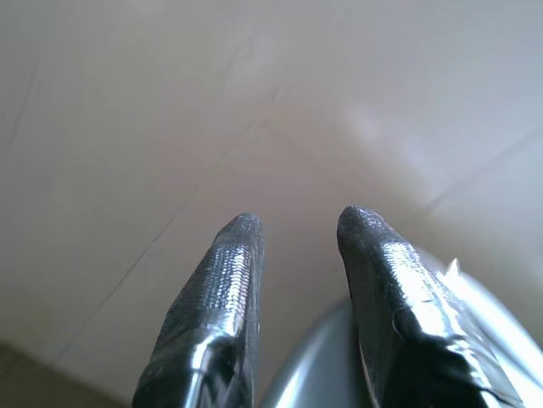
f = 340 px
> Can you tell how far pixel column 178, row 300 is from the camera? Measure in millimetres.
66 millimetres.
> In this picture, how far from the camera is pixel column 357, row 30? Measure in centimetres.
30.6 centimetres.
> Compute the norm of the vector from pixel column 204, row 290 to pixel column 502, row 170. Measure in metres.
0.391 metres.
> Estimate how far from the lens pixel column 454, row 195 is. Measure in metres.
0.382 metres.
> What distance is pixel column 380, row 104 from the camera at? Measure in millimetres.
339 millimetres.
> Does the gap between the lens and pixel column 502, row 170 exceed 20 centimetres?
Yes.
